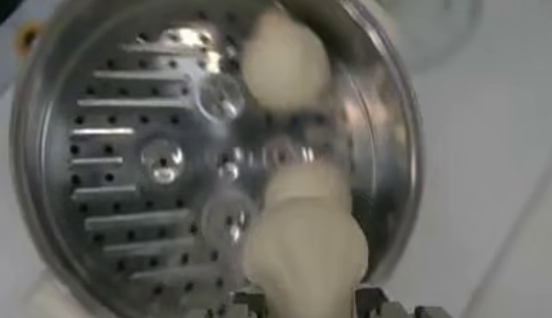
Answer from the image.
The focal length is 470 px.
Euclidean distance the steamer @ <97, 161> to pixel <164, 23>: 12.8 cm
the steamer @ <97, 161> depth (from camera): 37.4 cm
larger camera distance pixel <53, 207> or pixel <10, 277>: pixel <10, 277>
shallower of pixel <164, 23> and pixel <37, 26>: pixel <164, 23>
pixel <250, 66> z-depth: 39.9 cm
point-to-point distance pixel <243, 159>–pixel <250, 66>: 7.8 cm
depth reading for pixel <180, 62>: 40.4 cm
